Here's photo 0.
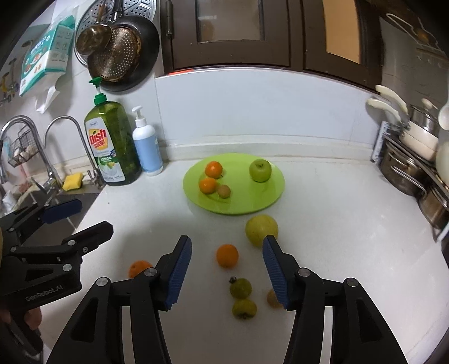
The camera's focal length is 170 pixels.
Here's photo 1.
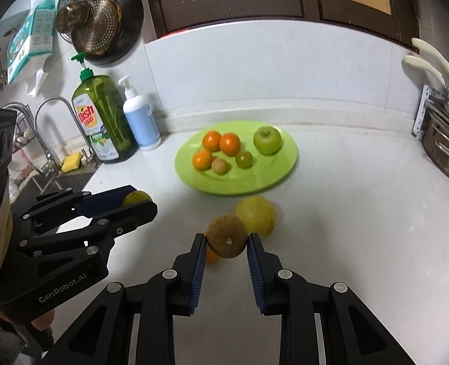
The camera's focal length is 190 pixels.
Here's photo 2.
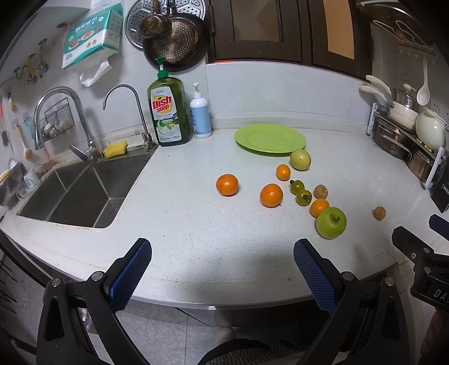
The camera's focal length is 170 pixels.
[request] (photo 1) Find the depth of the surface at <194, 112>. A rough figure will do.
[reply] 44cm
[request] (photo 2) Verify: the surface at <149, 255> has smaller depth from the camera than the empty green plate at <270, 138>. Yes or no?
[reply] yes
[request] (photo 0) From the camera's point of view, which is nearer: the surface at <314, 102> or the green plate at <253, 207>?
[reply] the green plate at <253, 207>
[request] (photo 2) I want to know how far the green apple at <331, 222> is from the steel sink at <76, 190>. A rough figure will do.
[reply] 77cm
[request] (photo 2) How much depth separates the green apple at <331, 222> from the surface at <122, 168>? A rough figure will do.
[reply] 38cm
